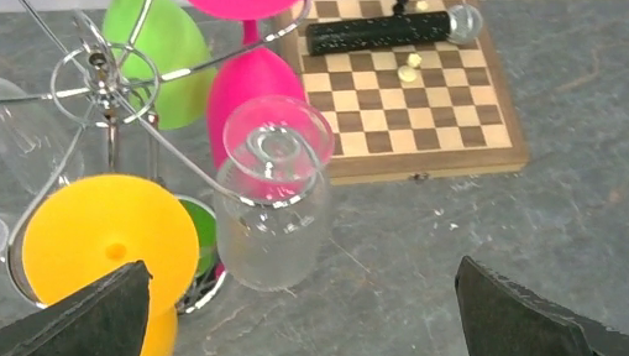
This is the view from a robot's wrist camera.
Of the spot at <553, 14> and the spot at <375, 239>, the more distant from the viewpoint is the spot at <553, 14>.
Along the camera's viewing axis, the spot at <506, 262> is 63.0 centimetres out.
In this image, the depth of the spot at <455, 135> is roughly 67.1 centimetres.
The spot at <465, 162> has a depth from the camera of 65.8 centimetres.
A string stretched from the spot at <619, 266> to the spot at <465, 162> would measure 22.8 centimetres.
The z-distance from the camera to the spot at <545, 192> is 68.1 centimetres.
The spot at <375, 239> and the spot at <455, 135> are 17.0 centimetres apart.
The distance from the camera to the spot at <619, 266> is 64.8 centimetres.
